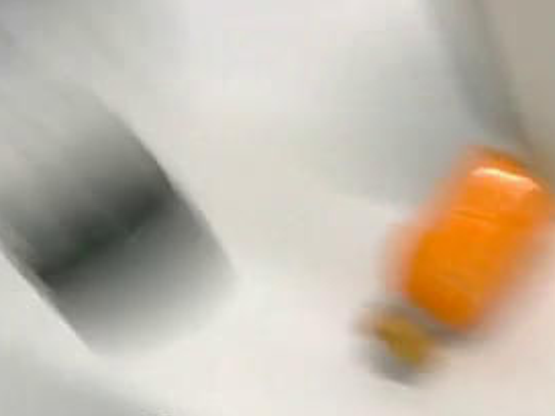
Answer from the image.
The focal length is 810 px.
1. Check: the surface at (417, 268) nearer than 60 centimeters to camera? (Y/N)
Y.
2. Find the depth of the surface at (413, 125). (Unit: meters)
That's 0.548 meters.
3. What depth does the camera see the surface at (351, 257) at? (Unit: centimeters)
I'd estimate 49.1 centimeters.
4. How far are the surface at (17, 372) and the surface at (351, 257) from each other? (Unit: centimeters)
It's about 22.6 centimeters.
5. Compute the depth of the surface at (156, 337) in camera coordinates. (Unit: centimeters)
About 50.9 centimeters from the camera.
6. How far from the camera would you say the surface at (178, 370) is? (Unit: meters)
Somewhere near 0.485 meters.
